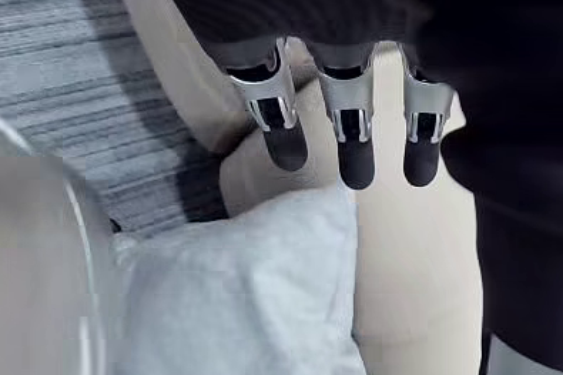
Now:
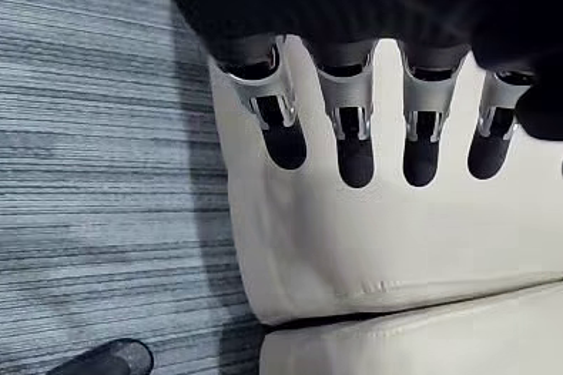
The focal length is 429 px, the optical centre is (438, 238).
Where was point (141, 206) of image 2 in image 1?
[34, 41]
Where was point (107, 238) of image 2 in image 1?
[13, 86]
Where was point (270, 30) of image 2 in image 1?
on the gripper
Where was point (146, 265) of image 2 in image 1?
[66, 112]
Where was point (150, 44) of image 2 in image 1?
out of view
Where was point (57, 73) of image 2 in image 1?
out of view
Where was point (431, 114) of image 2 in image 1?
on the gripper
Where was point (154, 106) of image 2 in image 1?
out of view
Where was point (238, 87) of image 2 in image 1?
on the gripper
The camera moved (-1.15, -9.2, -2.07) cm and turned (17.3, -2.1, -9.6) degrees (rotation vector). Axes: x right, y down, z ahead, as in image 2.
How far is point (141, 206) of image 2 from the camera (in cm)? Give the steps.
In image 1: (34, 41)
Lens distortion: small
Without the rotation = (34, 41) rotated by (-17.3, 2.1, 9.6) degrees = (124, 132)
Parallax in y = 132 - 206 = -74 px
Pixels from centre = 132 - 238 = -106 px
Depth = (focal length * move down - pixels from centre * move ahead) / parallax = (429 * (-9.2) - (-106) * (-2.07)) / (-74) = (-3946.8 - 219.42) / (-74) = -4166.22 / (-74) = 56.3 cm
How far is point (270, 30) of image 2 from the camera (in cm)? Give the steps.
In image 1: it moves with the camera, so can't triangulate
Estimated depth: about 8.6 cm
